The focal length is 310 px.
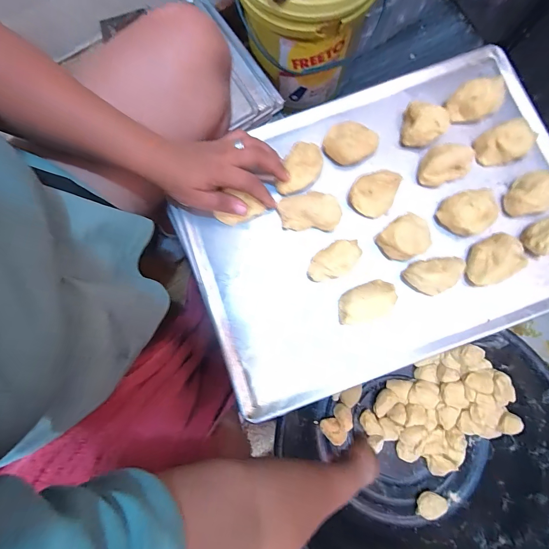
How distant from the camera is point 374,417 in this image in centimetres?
69.5

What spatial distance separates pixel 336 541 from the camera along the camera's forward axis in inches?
24.13

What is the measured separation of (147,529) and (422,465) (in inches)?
28.44

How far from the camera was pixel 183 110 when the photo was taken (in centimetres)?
41.1

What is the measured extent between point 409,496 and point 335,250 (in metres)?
0.67

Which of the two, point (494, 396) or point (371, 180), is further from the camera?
point (494, 396)

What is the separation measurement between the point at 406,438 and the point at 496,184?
570 millimetres

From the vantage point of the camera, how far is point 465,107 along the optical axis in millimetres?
366

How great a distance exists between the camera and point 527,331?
750mm

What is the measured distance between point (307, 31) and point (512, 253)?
0.52 metres

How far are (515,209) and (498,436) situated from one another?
0.60 metres

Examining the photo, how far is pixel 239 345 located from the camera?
0.34 metres

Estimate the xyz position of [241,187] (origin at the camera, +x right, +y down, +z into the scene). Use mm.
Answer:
(-36, -95, 335)

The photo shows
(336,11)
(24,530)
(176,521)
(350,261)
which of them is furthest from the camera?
(336,11)

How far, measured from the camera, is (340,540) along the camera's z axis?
61.9 centimetres

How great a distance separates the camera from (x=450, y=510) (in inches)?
26.92

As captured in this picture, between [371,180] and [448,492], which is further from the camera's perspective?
[448,492]

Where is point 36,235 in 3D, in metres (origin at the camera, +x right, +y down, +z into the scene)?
(-0.179, -0.029, 0.230)

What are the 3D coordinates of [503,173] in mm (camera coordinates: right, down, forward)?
(276, -122, 369)

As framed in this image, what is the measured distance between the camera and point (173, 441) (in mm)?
356

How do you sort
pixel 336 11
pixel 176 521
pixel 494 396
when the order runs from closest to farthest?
pixel 176 521 → pixel 336 11 → pixel 494 396

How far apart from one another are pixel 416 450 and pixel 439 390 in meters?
0.14

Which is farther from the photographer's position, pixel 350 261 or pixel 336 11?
pixel 336 11
